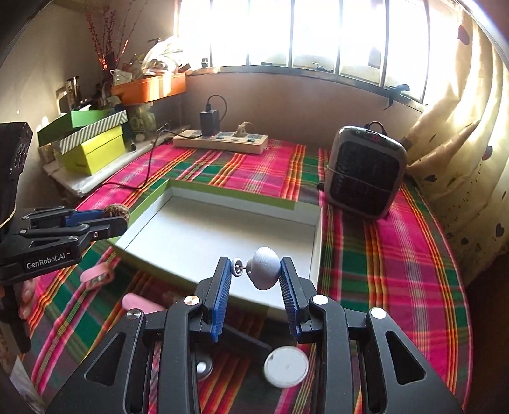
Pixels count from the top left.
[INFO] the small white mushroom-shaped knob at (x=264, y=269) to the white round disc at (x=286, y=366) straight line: 8.7 cm
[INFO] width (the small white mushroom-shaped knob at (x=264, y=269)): 2.0 cm
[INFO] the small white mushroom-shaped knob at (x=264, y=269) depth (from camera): 10.3 cm
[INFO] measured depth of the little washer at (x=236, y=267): 12.2 cm
